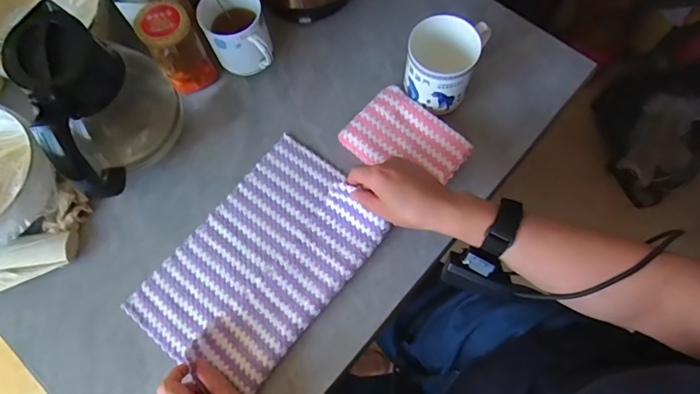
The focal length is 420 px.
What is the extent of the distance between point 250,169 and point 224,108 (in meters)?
0.102

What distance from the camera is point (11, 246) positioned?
50.0 centimetres

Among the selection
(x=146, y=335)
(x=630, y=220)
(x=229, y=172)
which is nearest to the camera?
(x=146, y=335)

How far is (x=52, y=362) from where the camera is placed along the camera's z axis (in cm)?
48.1

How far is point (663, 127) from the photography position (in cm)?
97.9

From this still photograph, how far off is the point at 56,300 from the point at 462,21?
0.579 m

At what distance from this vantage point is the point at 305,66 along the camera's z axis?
0.600m

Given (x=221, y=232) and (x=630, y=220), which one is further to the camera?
(x=630, y=220)

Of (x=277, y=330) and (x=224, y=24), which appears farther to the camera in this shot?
(x=224, y=24)

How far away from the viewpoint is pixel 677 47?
0.998 m

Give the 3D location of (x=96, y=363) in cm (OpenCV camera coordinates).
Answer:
(-29.4, 19.4, 48.1)

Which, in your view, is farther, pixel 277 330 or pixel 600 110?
pixel 600 110

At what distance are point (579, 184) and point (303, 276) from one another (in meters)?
0.959

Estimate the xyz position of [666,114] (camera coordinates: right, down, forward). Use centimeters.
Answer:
(74.3, -19.2, 97.1)

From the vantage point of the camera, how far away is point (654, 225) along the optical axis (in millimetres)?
1104

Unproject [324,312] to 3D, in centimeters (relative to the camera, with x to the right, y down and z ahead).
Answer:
(-2.9, 13.7, 48.7)

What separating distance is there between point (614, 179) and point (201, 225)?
41.82 inches

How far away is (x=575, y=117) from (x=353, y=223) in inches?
33.90

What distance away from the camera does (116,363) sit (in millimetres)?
481

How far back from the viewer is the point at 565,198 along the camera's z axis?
3.859 ft

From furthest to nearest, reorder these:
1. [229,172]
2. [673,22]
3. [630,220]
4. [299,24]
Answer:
[630,220] > [673,22] > [299,24] > [229,172]

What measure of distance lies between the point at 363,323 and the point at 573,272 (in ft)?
0.755

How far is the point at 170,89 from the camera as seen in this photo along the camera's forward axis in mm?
540
